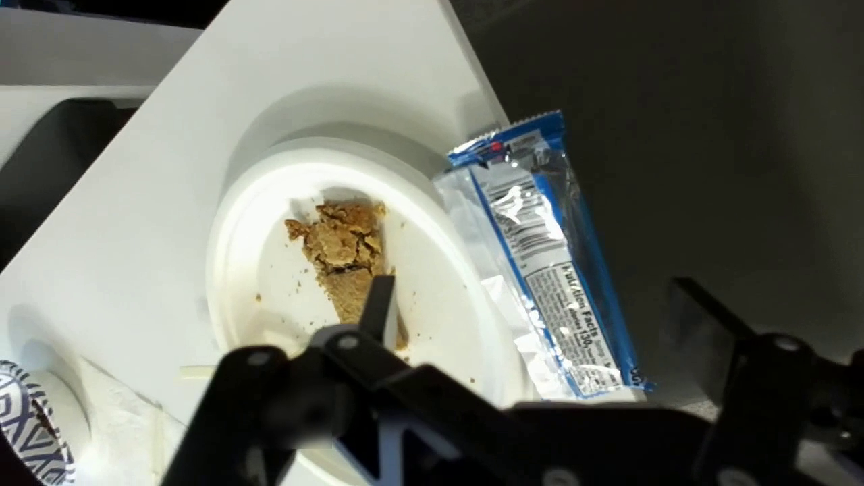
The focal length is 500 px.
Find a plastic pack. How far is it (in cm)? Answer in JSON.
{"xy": [508, 187], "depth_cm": 17.3}
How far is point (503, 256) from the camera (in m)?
0.186
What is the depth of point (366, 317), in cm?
12.9
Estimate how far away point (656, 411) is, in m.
0.095
